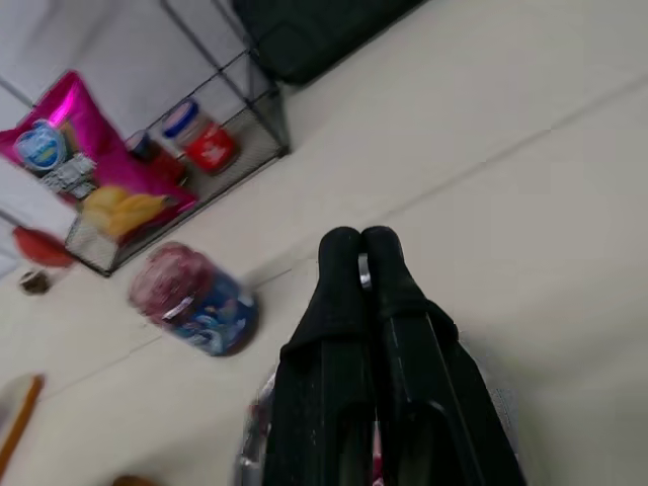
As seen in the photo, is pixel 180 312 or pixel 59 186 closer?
pixel 180 312

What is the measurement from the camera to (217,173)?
52.0 centimetres

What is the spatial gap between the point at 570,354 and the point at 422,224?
124 millimetres

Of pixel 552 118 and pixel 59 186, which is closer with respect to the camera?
pixel 552 118

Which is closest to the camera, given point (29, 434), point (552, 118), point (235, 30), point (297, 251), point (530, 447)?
point (530, 447)

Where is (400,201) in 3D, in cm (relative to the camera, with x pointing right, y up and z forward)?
(6.1, 3.2, 30.2)

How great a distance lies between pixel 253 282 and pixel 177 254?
85 mm

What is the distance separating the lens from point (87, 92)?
0.43 metres

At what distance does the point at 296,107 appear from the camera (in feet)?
1.67

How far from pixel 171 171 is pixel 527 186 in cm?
45.6

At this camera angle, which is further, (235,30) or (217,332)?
(235,30)

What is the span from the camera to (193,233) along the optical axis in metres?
0.47

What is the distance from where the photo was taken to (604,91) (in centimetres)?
25.5

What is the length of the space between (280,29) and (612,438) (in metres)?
0.50

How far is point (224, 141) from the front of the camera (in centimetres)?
50.3

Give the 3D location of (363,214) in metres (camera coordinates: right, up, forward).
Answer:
(0.035, 0.023, 0.316)

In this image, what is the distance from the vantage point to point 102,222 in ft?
1.59

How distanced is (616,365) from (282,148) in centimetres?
35.7

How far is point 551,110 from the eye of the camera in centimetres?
27.1

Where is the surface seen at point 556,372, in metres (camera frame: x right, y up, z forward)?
(0.105, -0.057, 0.176)

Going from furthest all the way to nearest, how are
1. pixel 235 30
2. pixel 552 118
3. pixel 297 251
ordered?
pixel 235 30, pixel 297 251, pixel 552 118

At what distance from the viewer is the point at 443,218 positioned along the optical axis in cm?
26.8

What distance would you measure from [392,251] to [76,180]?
46.4 cm
